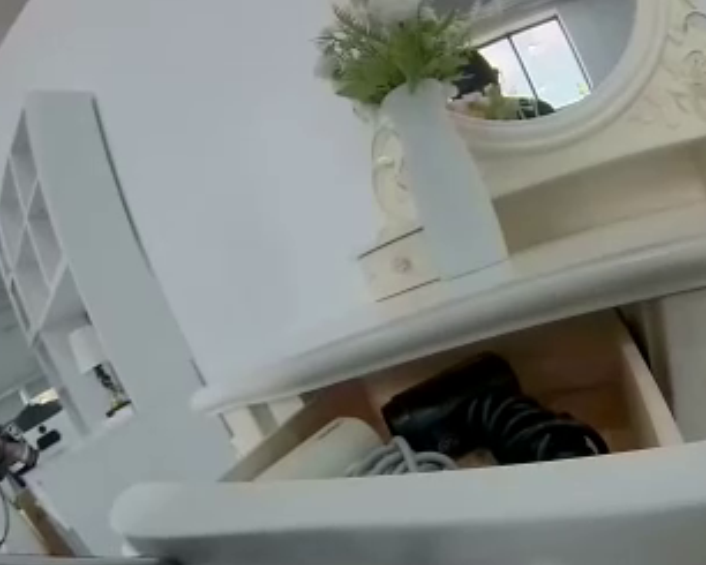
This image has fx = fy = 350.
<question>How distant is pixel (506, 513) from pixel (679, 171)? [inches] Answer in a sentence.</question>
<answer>I get 21.6 in.</answer>
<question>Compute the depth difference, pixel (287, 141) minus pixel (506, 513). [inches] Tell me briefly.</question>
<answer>Around 26.9 in deeper.</answer>
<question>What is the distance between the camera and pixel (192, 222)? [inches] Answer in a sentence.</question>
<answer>Pixel (192, 222) sits about 38.7 in away.</answer>
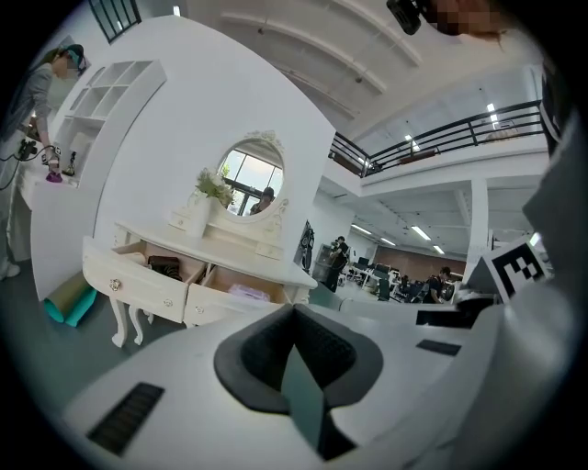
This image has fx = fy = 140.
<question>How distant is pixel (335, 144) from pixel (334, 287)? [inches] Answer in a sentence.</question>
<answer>I get 154.7 in.</answer>
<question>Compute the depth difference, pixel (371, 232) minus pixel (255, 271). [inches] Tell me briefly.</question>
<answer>Around 182.9 in deeper.</answer>
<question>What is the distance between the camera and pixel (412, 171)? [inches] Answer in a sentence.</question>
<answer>Pixel (412, 171) sits about 72.8 in away.</answer>
